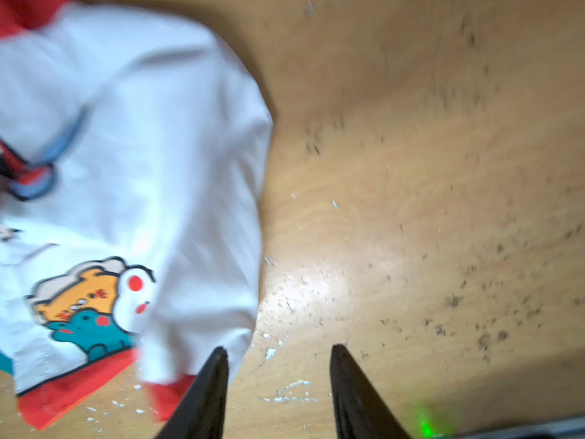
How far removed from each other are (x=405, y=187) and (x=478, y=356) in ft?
0.51

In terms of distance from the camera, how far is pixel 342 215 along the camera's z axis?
0.22 m

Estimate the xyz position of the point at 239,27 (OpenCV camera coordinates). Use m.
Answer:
(-0.041, -0.139, 0.190)

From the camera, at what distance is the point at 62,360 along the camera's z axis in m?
0.22

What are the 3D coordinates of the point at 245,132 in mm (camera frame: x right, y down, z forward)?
(-34, -59, 180)

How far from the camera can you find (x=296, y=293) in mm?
233

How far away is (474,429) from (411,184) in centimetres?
22.5

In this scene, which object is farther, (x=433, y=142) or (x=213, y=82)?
(x=433, y=142)

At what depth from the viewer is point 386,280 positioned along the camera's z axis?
0.23m

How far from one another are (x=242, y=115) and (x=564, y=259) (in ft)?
0.88

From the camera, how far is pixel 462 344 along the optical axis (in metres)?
0.23

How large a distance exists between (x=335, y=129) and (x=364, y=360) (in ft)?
0.64

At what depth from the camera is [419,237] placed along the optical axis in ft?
0.71

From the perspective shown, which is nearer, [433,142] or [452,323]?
[433,142]

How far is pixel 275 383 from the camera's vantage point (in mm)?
254

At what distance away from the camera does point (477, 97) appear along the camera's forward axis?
19.4cm

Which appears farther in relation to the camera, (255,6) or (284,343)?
(284,343)
